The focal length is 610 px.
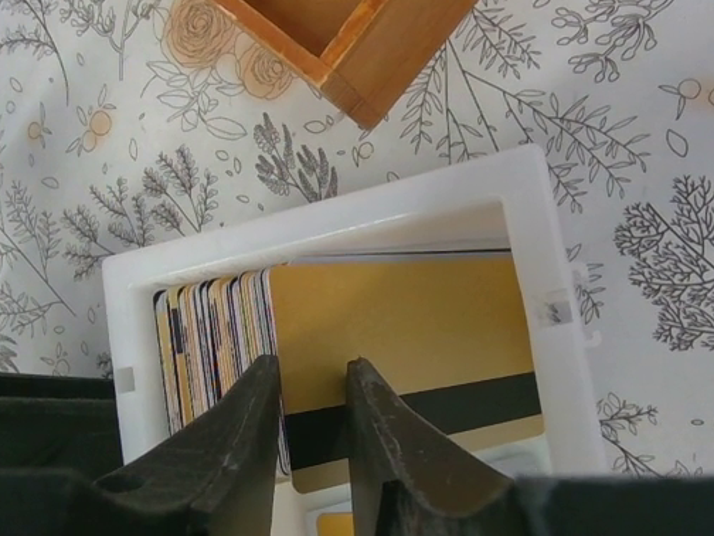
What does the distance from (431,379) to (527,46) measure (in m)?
0.12

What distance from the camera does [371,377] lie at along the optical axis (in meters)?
0.12

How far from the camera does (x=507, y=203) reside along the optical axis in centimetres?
13.1

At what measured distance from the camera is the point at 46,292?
277 mm

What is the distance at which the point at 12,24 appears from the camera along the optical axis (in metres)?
0.30

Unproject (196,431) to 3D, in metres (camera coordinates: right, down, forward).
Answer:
(-0.025, 0.025, 0.092)

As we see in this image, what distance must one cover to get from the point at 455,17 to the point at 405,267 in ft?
0.36

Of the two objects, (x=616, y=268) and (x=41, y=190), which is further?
(x=41, y=190)

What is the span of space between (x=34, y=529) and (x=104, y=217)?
0.852 ft

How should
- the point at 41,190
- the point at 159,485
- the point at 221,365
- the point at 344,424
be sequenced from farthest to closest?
the point at 41,190
the point at 221,365
the point at 344,424
the point at 159,485

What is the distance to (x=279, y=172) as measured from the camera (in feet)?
0.78

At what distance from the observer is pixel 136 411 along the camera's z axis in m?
0.16

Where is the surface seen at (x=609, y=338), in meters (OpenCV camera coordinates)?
(0.078, 0.022, 0.194)

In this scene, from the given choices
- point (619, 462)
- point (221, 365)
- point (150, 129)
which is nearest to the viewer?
point (221, 365)

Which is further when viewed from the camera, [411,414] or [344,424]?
[344,424]

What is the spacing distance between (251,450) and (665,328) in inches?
5.81

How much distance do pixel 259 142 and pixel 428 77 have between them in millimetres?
70

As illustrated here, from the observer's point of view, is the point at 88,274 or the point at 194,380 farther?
the point at 88,274

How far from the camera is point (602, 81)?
20.1 cm

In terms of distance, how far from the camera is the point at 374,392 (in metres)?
0.12

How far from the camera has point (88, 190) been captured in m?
0.27

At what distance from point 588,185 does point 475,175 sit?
0.267ft

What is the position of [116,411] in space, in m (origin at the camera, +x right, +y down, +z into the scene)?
(-0.068, 0.041, 0.167)
